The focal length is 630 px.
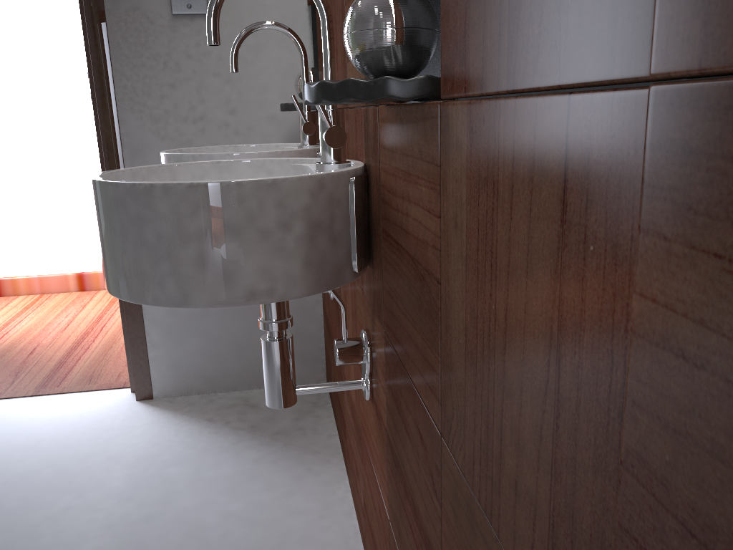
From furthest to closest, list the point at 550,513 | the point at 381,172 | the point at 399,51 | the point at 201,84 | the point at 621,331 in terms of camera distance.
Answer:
the point at 201,84, the point at 381,172, the point at 399,51, the point at 550,513, the point at 621,331

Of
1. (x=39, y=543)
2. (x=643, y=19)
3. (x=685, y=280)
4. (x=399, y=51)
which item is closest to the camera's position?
(x=685, y=280)

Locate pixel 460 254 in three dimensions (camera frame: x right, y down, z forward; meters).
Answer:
(0.08, -0.02, 0.52)

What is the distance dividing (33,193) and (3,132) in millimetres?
344

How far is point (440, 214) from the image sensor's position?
22.5 inches

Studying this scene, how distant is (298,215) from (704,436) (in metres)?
0.67

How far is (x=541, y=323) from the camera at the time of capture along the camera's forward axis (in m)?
0.36

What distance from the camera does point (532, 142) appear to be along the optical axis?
0.36 metres

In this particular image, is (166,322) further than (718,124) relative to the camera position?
Yes

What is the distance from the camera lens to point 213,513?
1.57 metres

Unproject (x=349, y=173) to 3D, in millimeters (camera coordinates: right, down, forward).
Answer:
(-24, -145, 909)

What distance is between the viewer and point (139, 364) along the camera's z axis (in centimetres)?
217

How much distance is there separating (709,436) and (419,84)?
1.47 feet

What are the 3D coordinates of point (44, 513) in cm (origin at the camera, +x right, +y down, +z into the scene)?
(-80, 60, 159)

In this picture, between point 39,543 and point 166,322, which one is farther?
point 166,322

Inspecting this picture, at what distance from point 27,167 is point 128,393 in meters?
1.83

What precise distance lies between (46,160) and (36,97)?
0.33 meters

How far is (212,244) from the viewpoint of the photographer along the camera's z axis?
82cm

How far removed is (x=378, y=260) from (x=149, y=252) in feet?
1.04

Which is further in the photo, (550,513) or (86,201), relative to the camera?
(86,201)

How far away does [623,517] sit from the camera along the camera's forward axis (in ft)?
0.92

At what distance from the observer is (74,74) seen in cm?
336

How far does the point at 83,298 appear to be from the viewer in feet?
11.4
